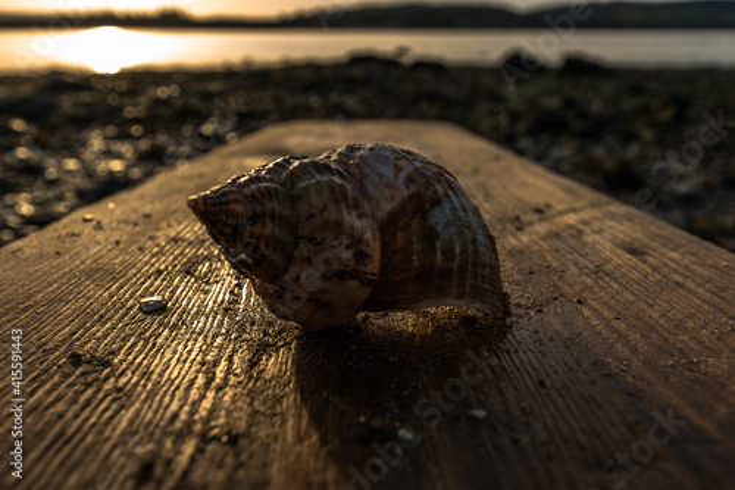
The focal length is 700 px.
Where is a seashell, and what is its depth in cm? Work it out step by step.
Location: (353, 234)
Endpoints: (194, 214), (497, 255)
Span in pixels = sqrt((497 - 194)**2 + (255 - 214)**2) = 306 px
Real span ~ 7.3 cm
Distance = focal length * real span / span in pixels = 700 * 7.3 / 306 = 16.7 cm
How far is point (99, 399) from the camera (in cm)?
15.1
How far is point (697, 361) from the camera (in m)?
0.16
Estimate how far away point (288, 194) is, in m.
0.16
